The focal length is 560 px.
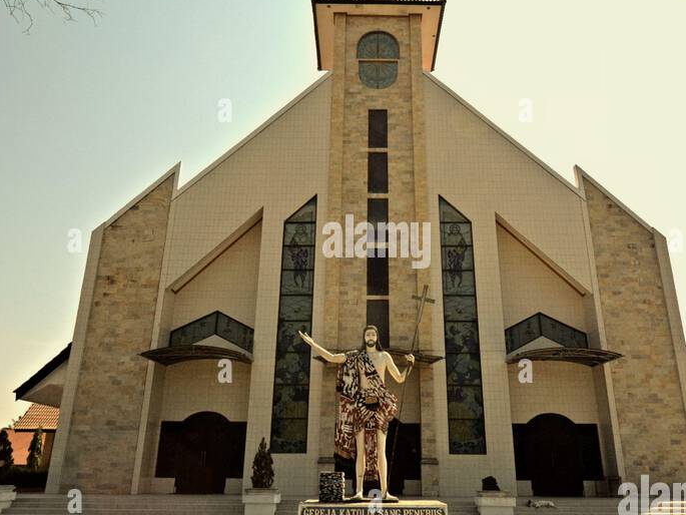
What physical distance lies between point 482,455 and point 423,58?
65.9 ft

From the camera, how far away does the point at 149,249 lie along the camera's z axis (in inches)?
918

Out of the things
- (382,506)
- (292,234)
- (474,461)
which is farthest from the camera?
(292,234)

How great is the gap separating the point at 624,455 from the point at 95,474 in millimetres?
19297

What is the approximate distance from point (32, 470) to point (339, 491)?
2508cm

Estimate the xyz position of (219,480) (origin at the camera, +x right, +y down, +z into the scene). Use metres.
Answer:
(-4.67, 8.49, 21.10)

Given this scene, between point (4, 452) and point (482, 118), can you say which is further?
point (482, 118)

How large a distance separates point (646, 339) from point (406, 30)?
17.8 metres

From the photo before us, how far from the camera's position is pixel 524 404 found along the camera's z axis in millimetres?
21432

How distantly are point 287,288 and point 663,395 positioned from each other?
15.2 metres

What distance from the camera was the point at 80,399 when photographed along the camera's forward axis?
21091 mm

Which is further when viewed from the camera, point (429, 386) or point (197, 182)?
point (197, 182)

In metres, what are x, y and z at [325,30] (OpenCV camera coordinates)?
(-0.79, -11.52, 29.01)

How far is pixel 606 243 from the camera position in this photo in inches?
895

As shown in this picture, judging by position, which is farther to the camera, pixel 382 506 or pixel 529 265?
pixel 529 265

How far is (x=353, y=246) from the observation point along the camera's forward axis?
23.2 meters

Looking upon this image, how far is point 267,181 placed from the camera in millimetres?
24268

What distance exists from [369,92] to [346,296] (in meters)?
9.97

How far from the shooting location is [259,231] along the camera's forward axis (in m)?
24.5

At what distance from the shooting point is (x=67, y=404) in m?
20.9

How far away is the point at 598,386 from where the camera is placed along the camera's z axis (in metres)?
21.2

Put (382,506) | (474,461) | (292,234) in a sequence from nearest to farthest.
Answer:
(382,506)
(474,461)
(292,234)

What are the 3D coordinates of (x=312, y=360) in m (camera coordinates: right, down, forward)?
(-1.12, 3.93, 21.24)
